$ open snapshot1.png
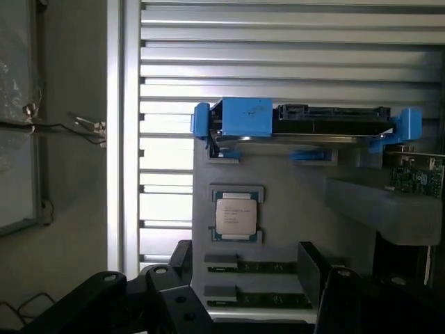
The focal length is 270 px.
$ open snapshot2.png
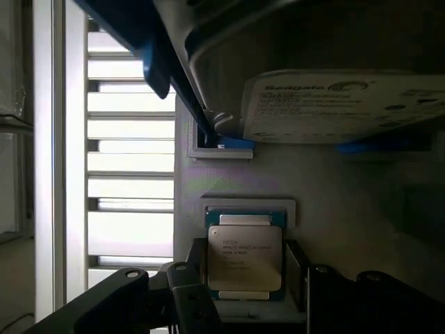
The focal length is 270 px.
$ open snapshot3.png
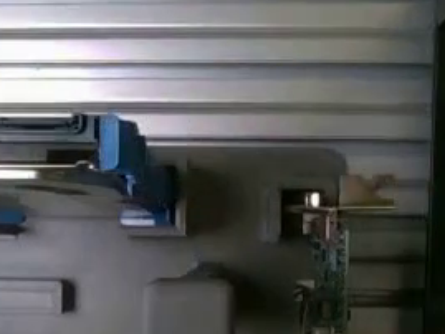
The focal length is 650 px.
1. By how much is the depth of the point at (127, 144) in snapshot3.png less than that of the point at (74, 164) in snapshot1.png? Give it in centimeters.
94.1 centimetres
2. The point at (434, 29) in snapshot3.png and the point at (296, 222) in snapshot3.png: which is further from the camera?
the point at (434, 29) in snapshot3.png
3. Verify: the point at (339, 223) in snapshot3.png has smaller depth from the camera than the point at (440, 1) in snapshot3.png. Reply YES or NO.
YES
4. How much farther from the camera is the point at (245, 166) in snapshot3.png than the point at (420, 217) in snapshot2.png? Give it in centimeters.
18.8 centimetres
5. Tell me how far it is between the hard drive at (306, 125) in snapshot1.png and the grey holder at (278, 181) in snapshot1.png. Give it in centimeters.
about 15.3 centimetres
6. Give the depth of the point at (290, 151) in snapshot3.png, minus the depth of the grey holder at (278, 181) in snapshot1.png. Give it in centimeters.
4.8 centimetres
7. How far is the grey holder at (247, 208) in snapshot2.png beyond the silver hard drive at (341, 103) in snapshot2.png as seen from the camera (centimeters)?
about 8.9 centimetres
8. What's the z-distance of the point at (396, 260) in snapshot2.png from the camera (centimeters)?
about 16.9 centimetres
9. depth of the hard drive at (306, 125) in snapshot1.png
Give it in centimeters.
about 14.6 centimetres
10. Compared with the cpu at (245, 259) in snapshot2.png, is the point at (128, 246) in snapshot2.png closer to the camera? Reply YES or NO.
NO
